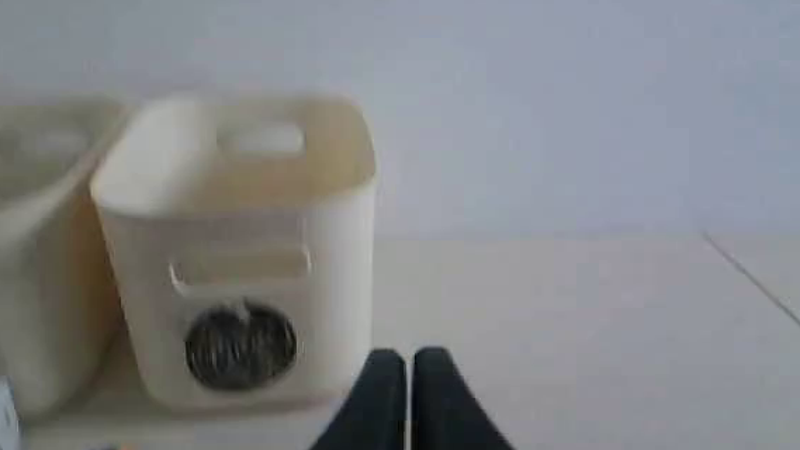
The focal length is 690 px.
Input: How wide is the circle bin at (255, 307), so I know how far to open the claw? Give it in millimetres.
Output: 157 mm wide.
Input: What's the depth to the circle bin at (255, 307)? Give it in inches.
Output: Roughly 16.7 in from the viewpoint.
